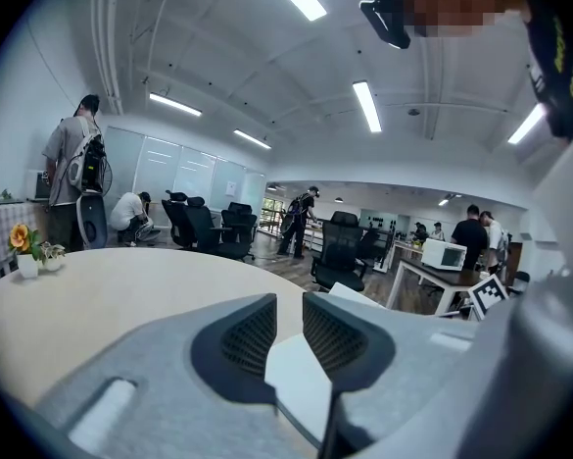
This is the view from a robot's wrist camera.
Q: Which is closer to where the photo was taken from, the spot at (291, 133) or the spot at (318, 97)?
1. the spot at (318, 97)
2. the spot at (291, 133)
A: 1.
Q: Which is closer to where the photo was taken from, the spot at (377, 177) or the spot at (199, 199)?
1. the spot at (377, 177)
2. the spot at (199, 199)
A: 2.
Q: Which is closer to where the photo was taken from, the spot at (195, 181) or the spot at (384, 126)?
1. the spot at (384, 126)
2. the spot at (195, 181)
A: 1.
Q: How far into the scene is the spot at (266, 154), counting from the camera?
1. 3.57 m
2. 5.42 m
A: 2.
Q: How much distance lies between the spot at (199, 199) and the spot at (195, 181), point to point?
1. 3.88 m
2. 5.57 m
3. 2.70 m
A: 3.
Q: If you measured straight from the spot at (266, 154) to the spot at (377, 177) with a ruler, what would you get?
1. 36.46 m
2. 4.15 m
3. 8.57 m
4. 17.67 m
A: 2.
